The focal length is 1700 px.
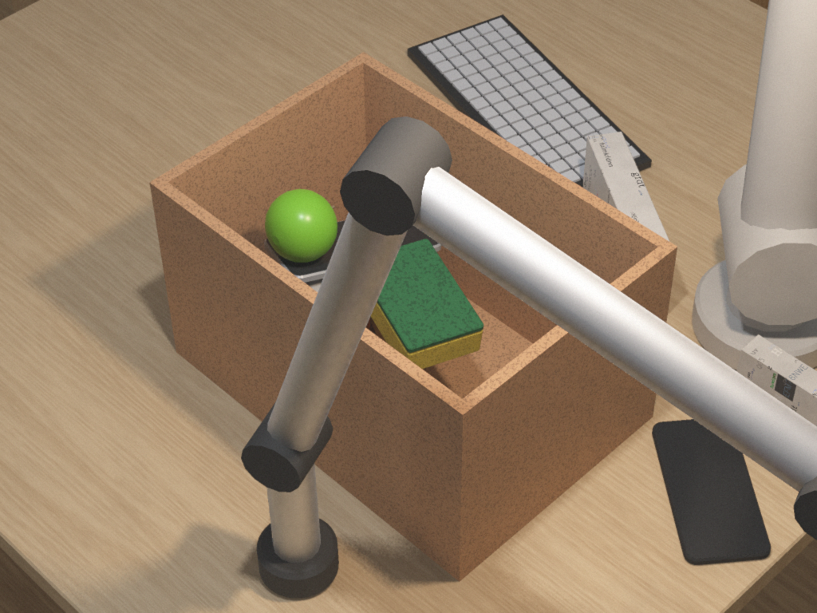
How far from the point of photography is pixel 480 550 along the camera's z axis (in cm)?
145.4

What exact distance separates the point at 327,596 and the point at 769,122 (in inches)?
21.73

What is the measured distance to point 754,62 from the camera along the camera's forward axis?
76.81 inches

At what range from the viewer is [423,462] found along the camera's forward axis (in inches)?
54.63

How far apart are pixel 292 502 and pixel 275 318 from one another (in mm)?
168

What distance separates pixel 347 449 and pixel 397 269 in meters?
0.169

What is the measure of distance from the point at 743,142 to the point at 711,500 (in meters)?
0.504

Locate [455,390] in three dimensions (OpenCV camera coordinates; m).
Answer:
(0.045, 0.079, 1.603)

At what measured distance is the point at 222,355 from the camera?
5.148 feet

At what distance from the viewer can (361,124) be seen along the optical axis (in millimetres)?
1652

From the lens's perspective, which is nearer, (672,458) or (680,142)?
(672,458)

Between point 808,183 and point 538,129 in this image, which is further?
point 538,129

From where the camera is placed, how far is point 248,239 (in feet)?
5.300

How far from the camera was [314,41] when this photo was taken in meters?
1.986

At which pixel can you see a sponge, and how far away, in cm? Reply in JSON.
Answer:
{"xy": [426, 309], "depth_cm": 149.2}

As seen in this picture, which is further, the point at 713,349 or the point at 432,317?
the point at 713,349

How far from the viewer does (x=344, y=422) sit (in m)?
1.456

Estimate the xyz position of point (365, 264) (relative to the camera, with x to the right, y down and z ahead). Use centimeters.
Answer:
(-2.9, -2.8, 112.9)
